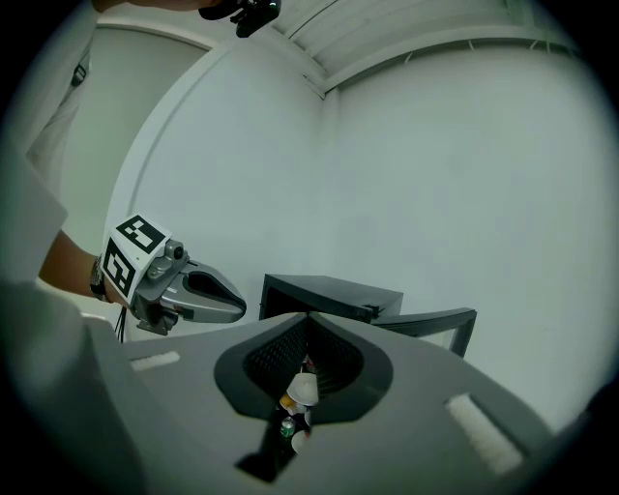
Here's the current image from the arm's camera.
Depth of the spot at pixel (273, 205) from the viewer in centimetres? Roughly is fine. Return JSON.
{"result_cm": 81}
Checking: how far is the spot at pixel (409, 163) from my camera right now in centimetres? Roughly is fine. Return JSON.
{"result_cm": 61}
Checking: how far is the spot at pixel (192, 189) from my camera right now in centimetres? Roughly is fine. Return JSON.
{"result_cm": 53}
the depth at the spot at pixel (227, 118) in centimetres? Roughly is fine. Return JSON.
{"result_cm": 59}
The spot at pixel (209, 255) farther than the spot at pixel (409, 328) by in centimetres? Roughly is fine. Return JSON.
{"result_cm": 39}
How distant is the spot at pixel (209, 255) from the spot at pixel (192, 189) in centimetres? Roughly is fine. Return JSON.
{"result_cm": 31}
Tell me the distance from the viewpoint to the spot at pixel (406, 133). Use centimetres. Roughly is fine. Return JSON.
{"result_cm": 62}
